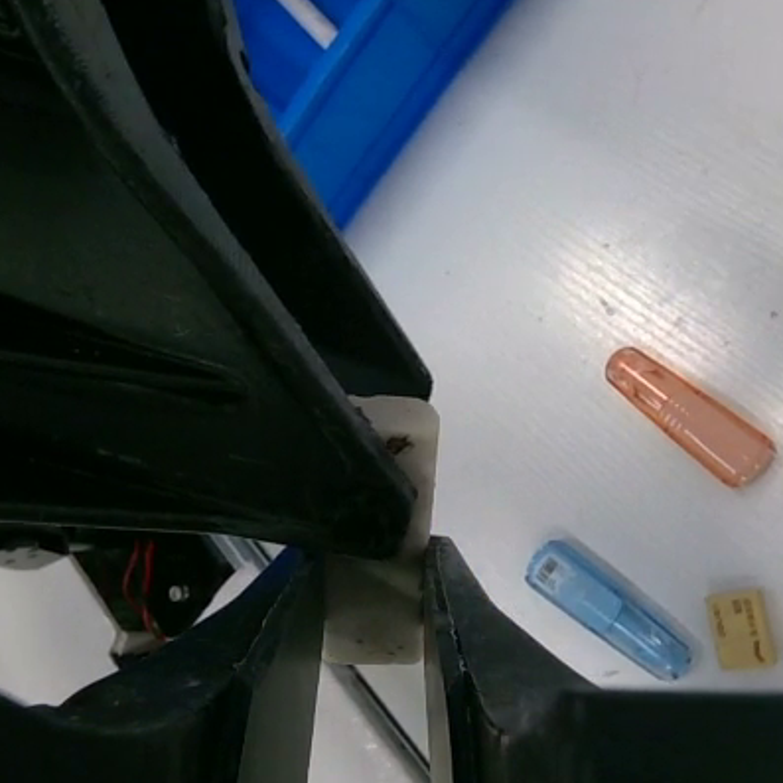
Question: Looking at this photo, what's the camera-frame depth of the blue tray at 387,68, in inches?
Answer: approximately 16.1 in

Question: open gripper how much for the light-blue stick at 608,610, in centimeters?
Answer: approximately 3.0 cm

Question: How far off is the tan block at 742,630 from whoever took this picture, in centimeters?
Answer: approximately 32.5 cm

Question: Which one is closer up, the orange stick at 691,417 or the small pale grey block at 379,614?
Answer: the small pale grey block

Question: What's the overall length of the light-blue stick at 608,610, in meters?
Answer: approximately 0.084 m

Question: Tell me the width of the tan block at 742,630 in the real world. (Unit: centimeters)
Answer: approximately 2.3 cm

